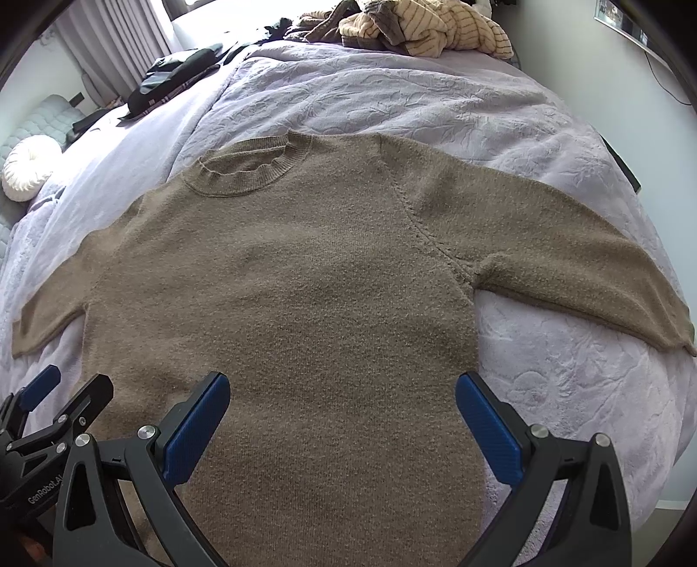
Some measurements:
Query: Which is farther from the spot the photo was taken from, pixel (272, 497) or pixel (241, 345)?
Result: pixel (241, 345)
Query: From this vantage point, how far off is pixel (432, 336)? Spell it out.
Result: seven inches
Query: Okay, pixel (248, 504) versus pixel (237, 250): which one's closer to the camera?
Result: pixel (248, 504)
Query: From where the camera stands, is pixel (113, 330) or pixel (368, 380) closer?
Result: pixel (368, 380)
